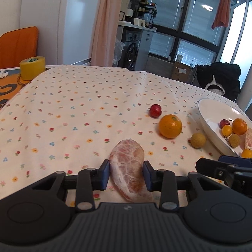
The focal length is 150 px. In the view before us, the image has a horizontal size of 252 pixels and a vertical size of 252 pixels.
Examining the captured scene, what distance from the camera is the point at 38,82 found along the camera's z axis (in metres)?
0.271

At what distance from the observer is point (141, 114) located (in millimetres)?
269

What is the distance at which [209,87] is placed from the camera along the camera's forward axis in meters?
1.033

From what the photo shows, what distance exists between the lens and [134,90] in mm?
321

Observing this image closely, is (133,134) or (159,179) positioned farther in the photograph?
(133,134)

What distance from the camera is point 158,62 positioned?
252.8cm

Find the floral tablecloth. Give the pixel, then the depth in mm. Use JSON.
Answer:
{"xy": [70, 116], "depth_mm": 229}

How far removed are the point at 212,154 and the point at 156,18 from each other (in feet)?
9.507

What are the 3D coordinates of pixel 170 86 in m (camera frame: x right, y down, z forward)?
(0.138, -0.124, 0.418)

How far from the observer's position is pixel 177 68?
7.256ft

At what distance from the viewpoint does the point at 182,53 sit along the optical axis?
2372 millimetres

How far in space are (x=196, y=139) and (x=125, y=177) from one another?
0.144 meters

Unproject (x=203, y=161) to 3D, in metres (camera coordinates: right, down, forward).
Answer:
(0.089, 0.040, 0.146)

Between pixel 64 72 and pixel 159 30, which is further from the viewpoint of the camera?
pixel 159 30

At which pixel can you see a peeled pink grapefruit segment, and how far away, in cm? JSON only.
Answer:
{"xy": [128, 170], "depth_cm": 13.6}

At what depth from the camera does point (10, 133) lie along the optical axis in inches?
6.76

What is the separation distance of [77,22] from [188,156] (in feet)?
3.165

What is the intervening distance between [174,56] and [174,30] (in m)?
0.525

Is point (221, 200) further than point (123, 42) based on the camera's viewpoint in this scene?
No
